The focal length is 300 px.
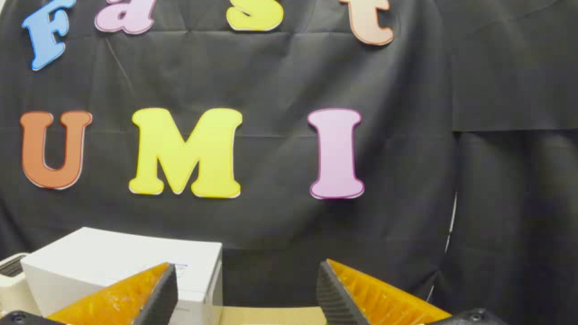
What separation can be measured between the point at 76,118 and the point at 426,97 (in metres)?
1.187

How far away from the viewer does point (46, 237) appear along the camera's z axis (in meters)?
0.711

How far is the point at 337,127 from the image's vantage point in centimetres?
87.9

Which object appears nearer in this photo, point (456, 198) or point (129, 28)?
point (129, 28)

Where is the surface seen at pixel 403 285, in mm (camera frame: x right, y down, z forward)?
(446, 513, 921)

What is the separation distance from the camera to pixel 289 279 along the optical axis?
87.7cm

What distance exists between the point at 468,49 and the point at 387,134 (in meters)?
0.483

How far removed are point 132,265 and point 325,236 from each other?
0.584 meters

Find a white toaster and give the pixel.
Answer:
[3,279]

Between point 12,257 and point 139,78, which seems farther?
point 139,78

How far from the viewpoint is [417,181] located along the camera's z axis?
2.966ft

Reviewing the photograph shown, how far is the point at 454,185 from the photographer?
0.916 meters

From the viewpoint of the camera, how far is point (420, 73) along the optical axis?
89.6cm

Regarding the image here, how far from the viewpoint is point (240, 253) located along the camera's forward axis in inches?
33.84

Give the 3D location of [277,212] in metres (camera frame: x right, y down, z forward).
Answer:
(-0.033, 0.172, 0.870)

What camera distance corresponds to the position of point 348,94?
2.894ft

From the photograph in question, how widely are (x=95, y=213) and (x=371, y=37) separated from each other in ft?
3.795

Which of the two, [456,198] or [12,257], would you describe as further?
[456,198]
